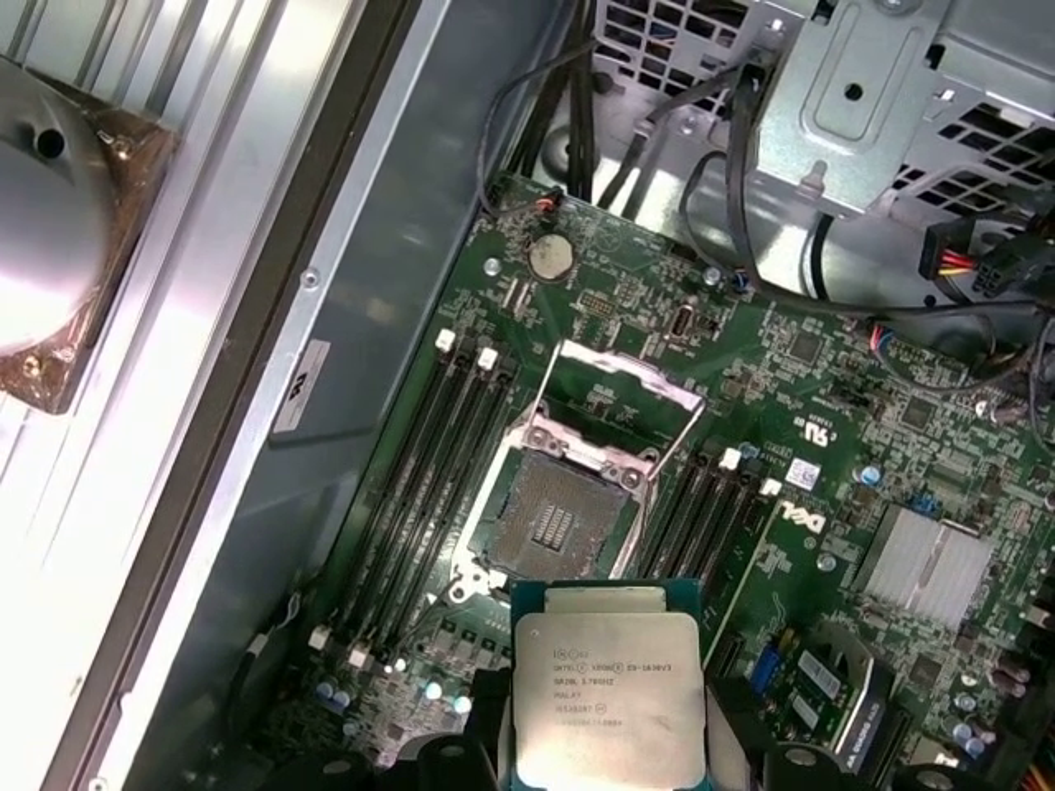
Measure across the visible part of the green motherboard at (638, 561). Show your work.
Actual size ~ 30.8 cm
Edges: (376, 455), (1000, 709)
Size in the image = sqrt((1000 - 376)**2 + (709 - 455)**2) = 674 px
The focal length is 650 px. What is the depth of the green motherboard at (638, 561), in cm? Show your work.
Depth = focal length * actual size / size in the image = 650 * 30.8 / 674 = 29.7 cm
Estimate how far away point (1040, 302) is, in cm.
26.4
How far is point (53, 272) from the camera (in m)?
0.310
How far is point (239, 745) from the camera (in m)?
0.278
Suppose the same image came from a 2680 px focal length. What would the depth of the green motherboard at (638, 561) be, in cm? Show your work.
Depth = focal length * actual size / size in the image = 2680 * 30.8 / 674 = 122.5 cm
